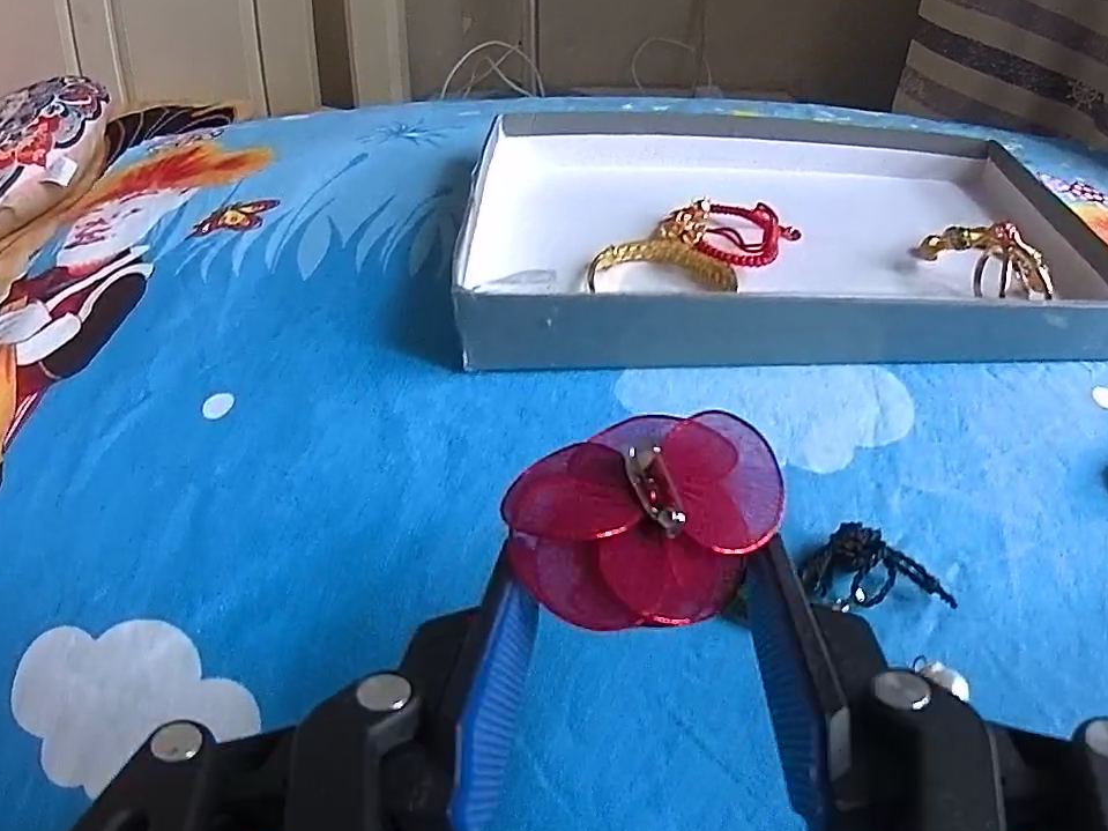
nearer the camera? the blue cartoon blanket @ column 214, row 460 or the red gauze flower

the red gauze flower

